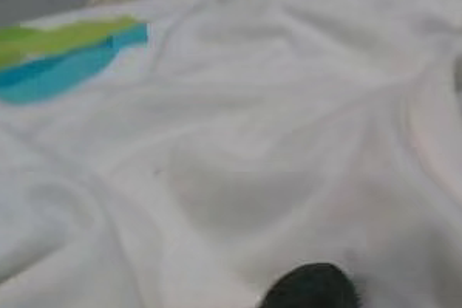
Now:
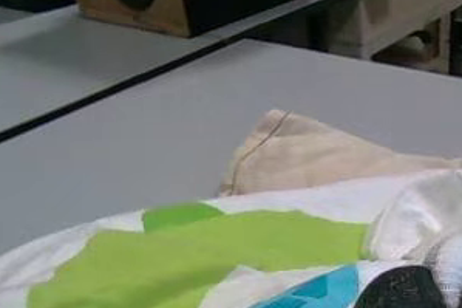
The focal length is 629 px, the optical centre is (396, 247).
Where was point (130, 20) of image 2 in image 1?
out of view
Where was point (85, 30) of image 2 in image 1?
out of view
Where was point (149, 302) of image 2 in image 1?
out of view
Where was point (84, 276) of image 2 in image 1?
out of view
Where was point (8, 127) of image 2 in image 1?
out of view
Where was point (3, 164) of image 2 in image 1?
out of view
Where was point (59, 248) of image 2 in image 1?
out of view
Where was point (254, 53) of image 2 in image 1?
out of view
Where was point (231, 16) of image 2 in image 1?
out of view
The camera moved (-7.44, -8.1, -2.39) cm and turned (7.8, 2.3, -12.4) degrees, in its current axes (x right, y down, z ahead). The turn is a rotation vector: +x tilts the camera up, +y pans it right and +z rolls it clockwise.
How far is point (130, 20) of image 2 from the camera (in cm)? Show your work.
Match in image 1: out of view, so can't triangulate
Estimated depth ≈ 82.0 cm
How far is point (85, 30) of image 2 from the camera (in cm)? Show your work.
Match in image 1: out of view, so can't triangulate
Estimated depth ≈ 81.6 cm
